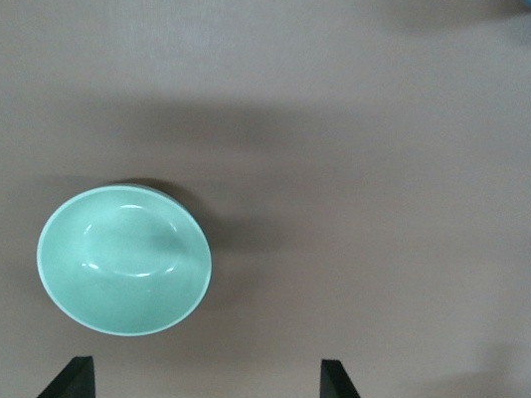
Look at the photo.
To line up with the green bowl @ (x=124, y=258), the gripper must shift left.
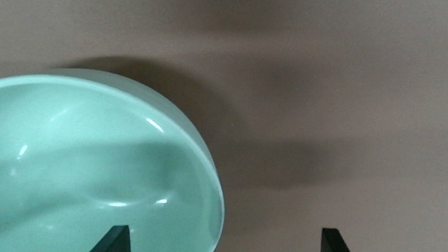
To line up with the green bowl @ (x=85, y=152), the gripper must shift left.
